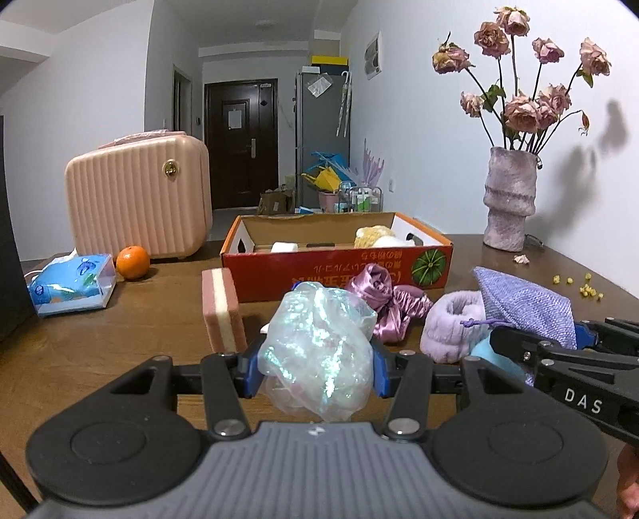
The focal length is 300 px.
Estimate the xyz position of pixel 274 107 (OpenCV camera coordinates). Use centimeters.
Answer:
(-69.5, -254.1, 422.9)

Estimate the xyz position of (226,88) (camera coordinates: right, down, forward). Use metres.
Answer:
(-1.456, -2.846, 3.970)

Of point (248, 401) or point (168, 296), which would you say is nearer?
point (248, 401)

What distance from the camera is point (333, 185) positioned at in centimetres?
258.9

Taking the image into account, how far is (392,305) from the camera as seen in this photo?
33.0 cm

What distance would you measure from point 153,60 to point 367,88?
6.804ft

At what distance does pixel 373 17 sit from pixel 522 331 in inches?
103.59

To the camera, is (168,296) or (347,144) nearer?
(168,296)

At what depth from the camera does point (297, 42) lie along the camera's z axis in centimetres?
356.3

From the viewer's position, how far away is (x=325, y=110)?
2.77 meters

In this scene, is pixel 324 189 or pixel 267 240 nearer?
pixel 267 240

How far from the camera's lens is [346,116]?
9.245 ft

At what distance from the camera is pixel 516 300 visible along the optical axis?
0.513 feet

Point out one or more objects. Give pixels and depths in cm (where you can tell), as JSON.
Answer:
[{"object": "fluffy lilac band", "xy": [453, 325]}, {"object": "pink suitcase", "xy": [140, 196], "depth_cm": 46.5}, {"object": "blue tissue pack", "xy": [72, 284], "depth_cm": 32.6}, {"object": "pink satin cloth", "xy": [383, 300], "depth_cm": 32.0}, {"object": "open red cardboard box", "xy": [340, 268], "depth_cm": 38.9}, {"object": "crumpled iridescent plastic bag", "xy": [320, 347], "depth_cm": 11.3}]

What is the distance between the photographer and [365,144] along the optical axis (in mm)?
2426

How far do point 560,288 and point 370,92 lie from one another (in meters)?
2.26

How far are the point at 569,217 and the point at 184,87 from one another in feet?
14.15

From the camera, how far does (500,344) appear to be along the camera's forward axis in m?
0.16
